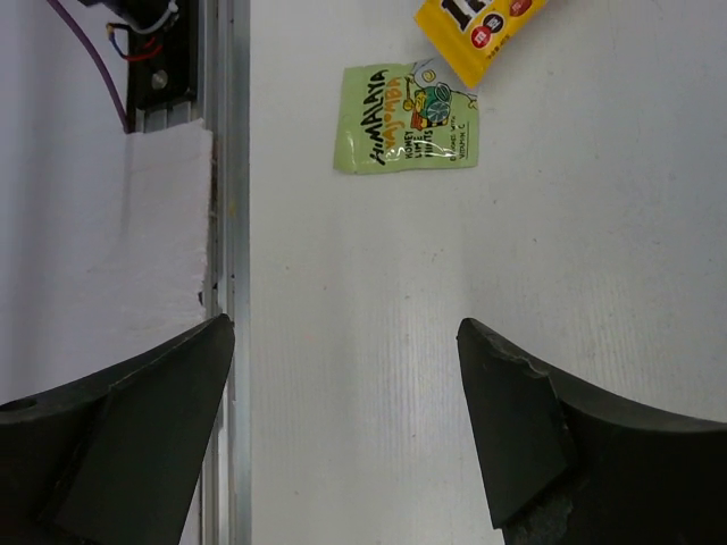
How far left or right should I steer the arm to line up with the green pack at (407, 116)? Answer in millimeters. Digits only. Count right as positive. 37
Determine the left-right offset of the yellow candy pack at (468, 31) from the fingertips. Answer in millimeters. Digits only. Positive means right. 72
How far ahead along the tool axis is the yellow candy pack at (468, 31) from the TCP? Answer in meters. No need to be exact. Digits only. 0.22
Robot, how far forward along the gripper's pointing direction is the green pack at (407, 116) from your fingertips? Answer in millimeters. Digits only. 219
